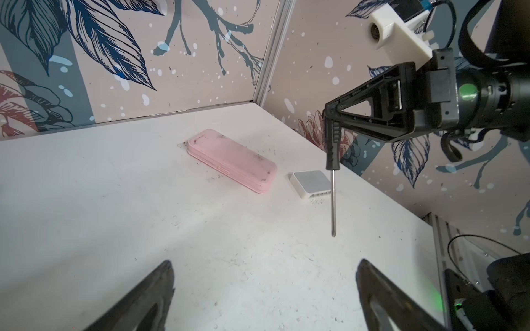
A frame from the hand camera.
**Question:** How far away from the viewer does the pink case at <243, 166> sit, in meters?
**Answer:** Roughly 0.403 m from the viewpoint.

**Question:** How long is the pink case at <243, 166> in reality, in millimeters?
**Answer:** 199 mm or so.

